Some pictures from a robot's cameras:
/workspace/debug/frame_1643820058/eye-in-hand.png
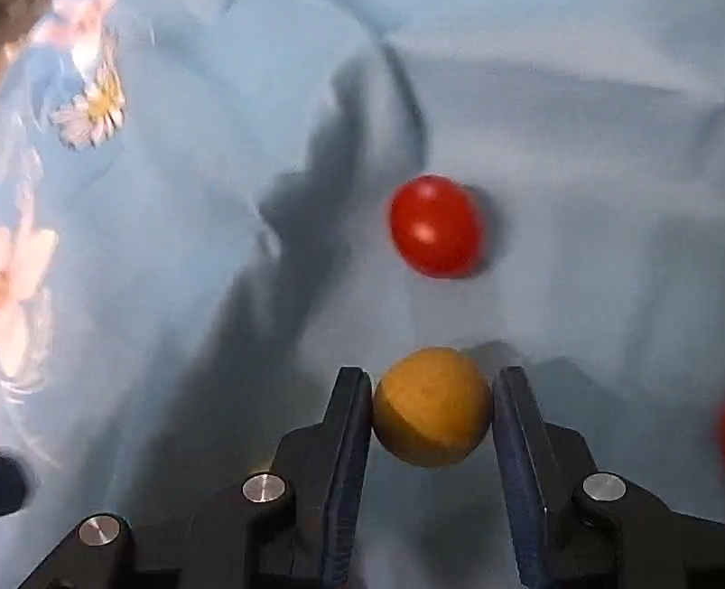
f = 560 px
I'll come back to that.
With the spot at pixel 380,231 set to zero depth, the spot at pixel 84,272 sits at 4.1 cm.
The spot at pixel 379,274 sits 16.4 cm from the camera.
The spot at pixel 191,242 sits 16.7 cm from the camera.
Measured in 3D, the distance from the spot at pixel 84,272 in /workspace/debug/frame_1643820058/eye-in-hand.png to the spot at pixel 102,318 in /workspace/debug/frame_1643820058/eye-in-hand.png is 2.8 cm.
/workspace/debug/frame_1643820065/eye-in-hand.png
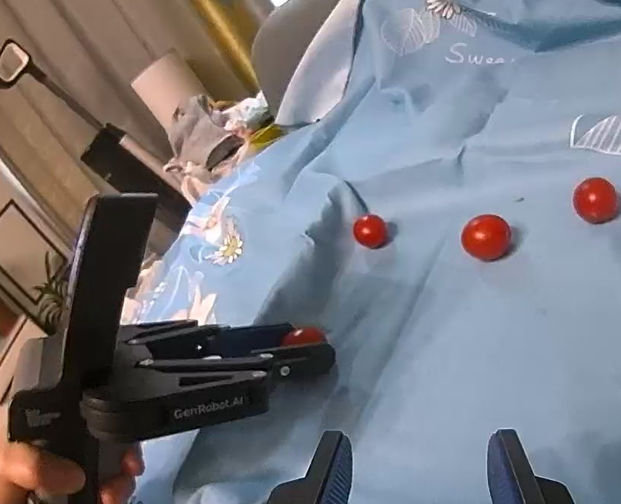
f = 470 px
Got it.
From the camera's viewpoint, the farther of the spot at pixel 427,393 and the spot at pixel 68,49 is the spot at pixel 68,49.
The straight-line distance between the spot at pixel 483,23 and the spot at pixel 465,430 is 50.4 cm.
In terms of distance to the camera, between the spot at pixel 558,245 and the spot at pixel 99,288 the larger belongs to the spot at pixel 558,245.
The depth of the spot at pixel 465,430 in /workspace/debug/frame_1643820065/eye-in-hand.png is 19.3 cm.
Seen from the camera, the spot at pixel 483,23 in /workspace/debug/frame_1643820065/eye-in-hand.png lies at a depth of 50.4 cm.
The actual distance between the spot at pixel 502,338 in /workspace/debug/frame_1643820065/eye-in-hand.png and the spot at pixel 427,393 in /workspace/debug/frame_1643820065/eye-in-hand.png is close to 4.8 cm.
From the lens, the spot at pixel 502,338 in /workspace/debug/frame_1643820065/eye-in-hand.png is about 21.9 cm away.
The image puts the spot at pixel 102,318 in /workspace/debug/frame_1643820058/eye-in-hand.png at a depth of 19.3 cm.
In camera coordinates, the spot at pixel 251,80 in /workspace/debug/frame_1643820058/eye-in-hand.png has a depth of 18.7 cm.
